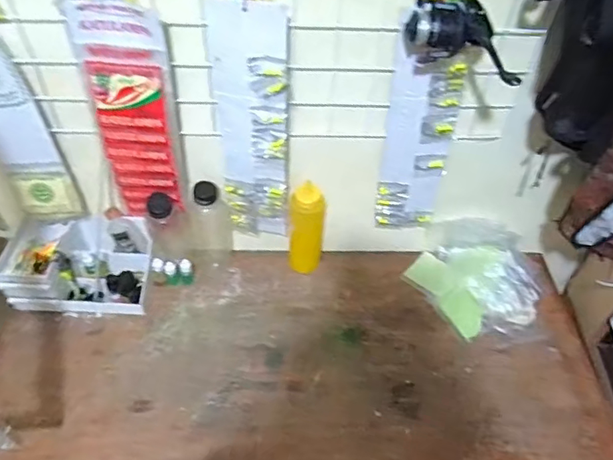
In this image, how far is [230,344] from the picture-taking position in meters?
0.84

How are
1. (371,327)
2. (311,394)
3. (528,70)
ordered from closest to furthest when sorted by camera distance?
(528,70) → (311,394) → (371,327)

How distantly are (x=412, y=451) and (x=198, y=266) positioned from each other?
48.2 centimetres

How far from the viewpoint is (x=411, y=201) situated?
2.833 ft

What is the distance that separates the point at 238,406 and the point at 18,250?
44.7 centimetres

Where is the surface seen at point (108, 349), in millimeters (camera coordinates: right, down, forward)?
(-326, 196, 831)

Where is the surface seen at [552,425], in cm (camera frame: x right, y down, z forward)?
(38.3, 30.3, 78.4)

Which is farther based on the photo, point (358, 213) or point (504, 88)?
point (358, 213)

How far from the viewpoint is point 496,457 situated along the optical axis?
2.438ft

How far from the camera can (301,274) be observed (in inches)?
36.81

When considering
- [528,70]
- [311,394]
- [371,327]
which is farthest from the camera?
[371,327]

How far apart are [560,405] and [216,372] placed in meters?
0.55

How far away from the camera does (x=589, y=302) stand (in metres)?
0.96

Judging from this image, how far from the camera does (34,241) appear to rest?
85.3 centimetres

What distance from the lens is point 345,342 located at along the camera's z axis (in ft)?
2.81

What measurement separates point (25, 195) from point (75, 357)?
273mm

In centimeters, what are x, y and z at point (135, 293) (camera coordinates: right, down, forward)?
(-28.9, 10.7, 85.4)

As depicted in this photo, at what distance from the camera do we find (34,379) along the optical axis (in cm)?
78.3

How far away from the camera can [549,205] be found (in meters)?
0.90

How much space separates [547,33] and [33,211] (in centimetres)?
82.1

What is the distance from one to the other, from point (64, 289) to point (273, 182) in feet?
1.33

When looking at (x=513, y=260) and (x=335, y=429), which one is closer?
(x=335, y=429)

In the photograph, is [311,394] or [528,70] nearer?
[528,70]
